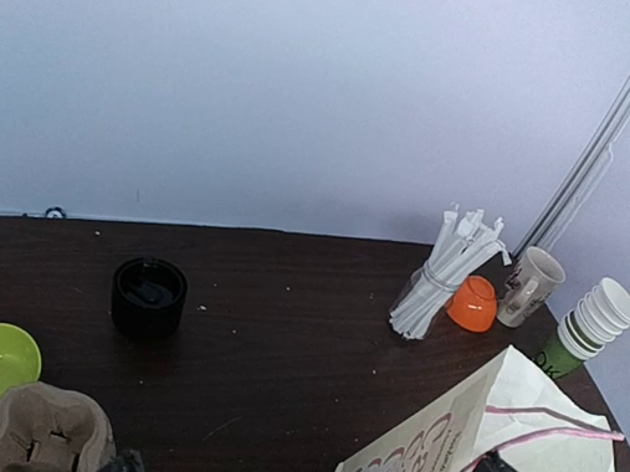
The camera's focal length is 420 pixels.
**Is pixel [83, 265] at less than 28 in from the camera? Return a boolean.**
true

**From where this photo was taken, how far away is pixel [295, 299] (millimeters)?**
614 mm

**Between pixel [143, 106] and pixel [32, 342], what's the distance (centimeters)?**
34.9 cm

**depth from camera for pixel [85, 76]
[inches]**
19.1 in

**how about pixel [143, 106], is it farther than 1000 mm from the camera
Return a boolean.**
false

